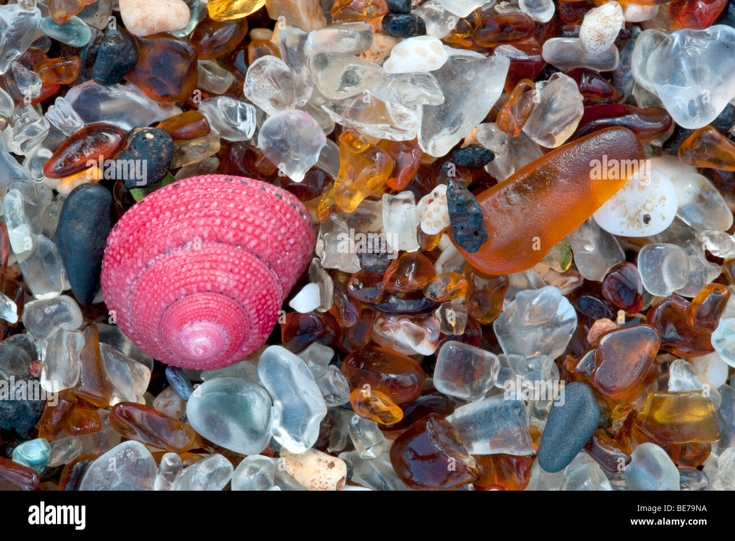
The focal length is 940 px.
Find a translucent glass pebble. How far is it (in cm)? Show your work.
Pixel: (461, 98)
Opposite edges: (425, 151), (493, 56)
Span in pixels = √((493 − 425)² + (151 − 56)²) = 117 px
Real span ≈ 1.1 cm
Distance from the camera = focal length × real span ÷ span in pixels = 940 × 1.1 ÷ 117 = 8.8 cm
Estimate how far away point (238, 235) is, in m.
0.085
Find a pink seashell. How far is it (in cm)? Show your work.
Pixel: (206, 267)
Opposite edges: (120, 326), (301, 204)
Span in pixels = √((301 − 120)² + (326 − 204)²) = 218 px
Real span ≈ 2.0 cm
Distance from the camera = focal length × real span ÷ span in pixels = 940 × 2.0 ÷ 218 = 8.6 cm
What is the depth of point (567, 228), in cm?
8.8
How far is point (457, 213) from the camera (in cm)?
8.5
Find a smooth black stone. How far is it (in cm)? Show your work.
Pixel: (85, 237)
Opposite edges: (80, 301), (87, 184)
Span in pixels = √((87 − 80)² + (301 − 184)²) = 117 px
Real span ≈ 1.1 cm
Distance from the camera = focal length × real span ÷ span in pixels = 940 × 1.1 ÷ 117 = 8.8 cm
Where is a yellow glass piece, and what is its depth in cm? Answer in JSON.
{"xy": [680, 417], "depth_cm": 8.7}
